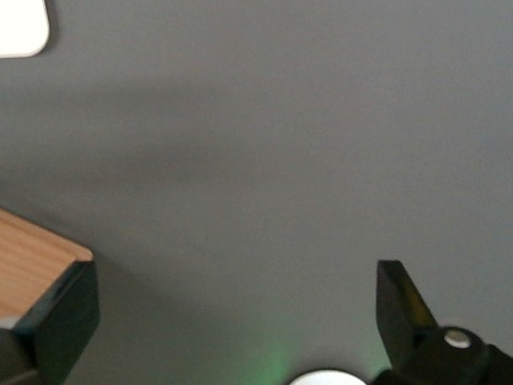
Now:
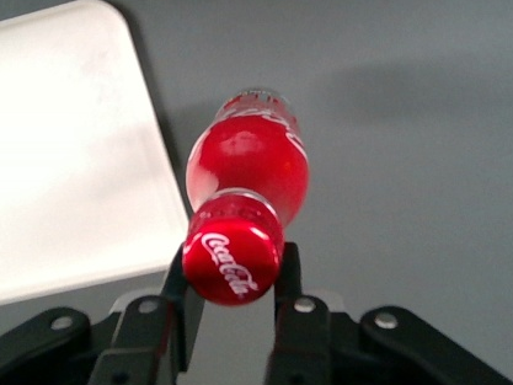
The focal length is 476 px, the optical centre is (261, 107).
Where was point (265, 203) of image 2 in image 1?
moved
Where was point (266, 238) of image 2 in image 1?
moved
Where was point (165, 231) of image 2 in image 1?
[27, 26]
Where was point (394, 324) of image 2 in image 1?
on the gripper
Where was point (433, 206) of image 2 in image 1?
[252, 46]
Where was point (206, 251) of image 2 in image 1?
moved
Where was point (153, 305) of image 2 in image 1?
on the gripper
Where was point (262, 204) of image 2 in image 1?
moved
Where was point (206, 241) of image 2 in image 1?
moved
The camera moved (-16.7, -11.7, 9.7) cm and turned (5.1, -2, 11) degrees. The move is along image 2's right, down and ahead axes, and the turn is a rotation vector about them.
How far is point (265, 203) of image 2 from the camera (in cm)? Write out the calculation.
Match in image 1: it moved, so can't triangulate
Estimated depth ≈ 13.3 cm
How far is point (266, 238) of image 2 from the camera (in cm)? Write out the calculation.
Match in image 1: it moved, so can't triangulate
Estimated depth ≈ 12.1 cm
